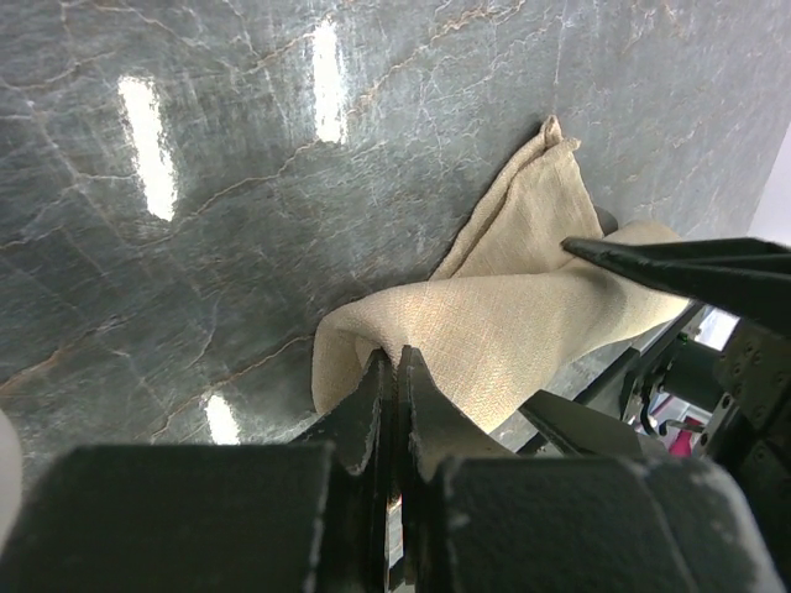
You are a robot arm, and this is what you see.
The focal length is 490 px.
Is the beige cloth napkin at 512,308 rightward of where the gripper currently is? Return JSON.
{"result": true}
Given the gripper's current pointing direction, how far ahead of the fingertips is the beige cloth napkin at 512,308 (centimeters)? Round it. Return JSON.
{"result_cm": 3}
